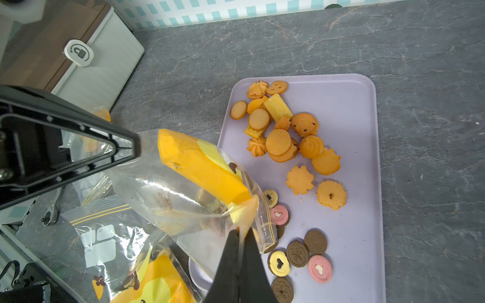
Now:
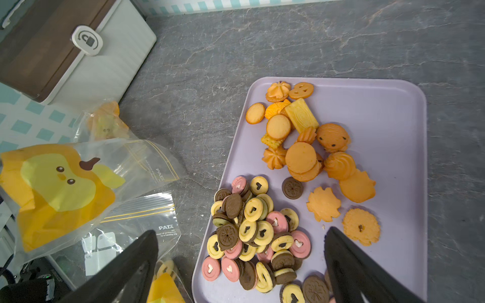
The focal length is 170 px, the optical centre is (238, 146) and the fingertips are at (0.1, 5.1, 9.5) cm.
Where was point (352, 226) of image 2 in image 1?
[323, 195]
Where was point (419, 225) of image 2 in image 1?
[375, 188]
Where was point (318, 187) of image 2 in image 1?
[295, 166]
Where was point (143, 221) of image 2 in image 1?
[140, 211]
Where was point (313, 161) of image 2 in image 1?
[288, 144]
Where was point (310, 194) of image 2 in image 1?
[289, 173]
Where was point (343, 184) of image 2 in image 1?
[315, 161]
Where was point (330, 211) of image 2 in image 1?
[306, 185]
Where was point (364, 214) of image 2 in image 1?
[333, 184]
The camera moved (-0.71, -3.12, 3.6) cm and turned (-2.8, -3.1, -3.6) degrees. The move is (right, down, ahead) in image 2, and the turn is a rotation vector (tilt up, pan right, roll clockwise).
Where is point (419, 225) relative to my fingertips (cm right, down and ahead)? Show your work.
In image 1: (375, 188)
Lens distortion: small
Without the rotation = (375, 188) rotated by (2.8, 3.1, 3.6) degrees = (386, 190)
Parallax in y = 190 - 225 = -35 px
Pixels from centre = 190 - 146 = 44 px
Depth = (focal length * move down - pixels from centre * move ahead) / parallax = (170 * (-3.12) - 44 * 3.6) / (-35) = (-530.4 - 158.4) / (-35) = -688.8 / (-35) = 19.7 cm
Right of the camera ~ 21.0 cm
Down from the camera ~ 8.5 cm
Offset = (right, down, depth) - fingertips = (21.0, 8.5, 19.7) - (0.1, 5.1, 9.5) = (20.9, 3.4, 10.2) cm
If I closed now, would that point be between the fingertips? no
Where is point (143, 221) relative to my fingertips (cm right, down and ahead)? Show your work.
In image 1: (140, 211)
Lens distortion: small
Without the rotation = (140, 211) rotated by (2.8, 3.1, 3.6) degrees = (150, 194)
Parallax in y = 194 - 221 = -27 px
Pixels from centre = 194 - 146 = 48 px
Depth = (focal length * move down - pixels from centre * move ahead) / parallax = (170 * (-3.12) - 48 * 3.6) / (-27) = (-530.4 - 172.8) / (-27) = -703.2 / (-27) = 26.0 cm
Right of the camera ~ -14.6 cm
Down from the camera ~ 10.7 cm
Offset = (right, down, depth) - fingertips = (-14.6, 10.7, 26.0) - (0.1, 5.1, 9.5) = (-14.7, 5.6, 16.5) cm
If I closed now, would that point be between the fingertips? no
